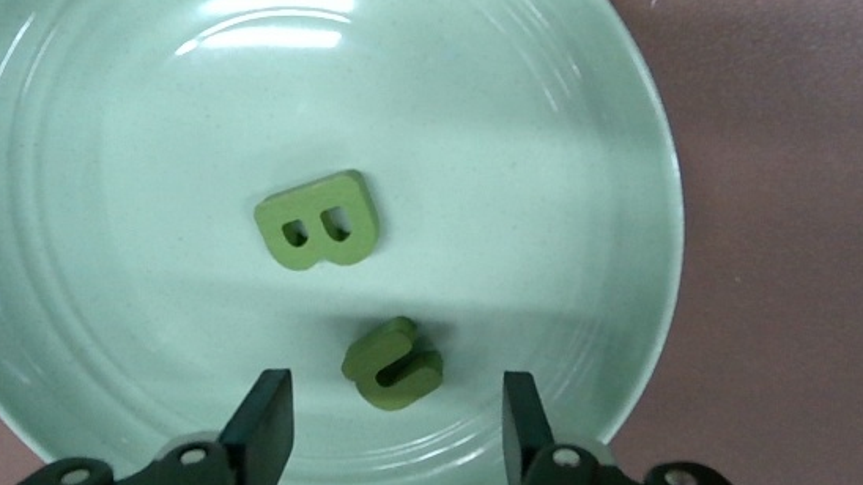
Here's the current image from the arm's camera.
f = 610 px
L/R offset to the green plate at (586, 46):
4.6 cm right
